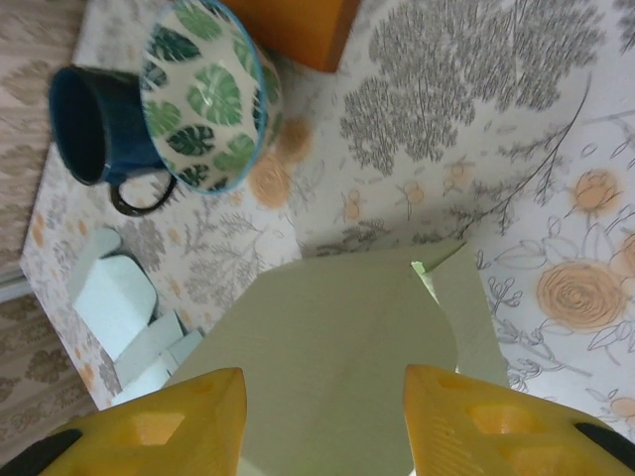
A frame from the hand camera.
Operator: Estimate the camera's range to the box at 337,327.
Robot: Approximately 17.4 centimeters.
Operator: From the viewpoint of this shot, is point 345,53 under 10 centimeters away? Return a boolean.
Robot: False
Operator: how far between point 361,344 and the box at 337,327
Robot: Approximately 2.0 centimeters.
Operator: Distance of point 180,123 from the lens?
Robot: Approximately 29.8 centimeters.
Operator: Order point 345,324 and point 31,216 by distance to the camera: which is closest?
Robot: Point 345,324.
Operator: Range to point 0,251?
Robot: Approximately 68.2 centimeters.
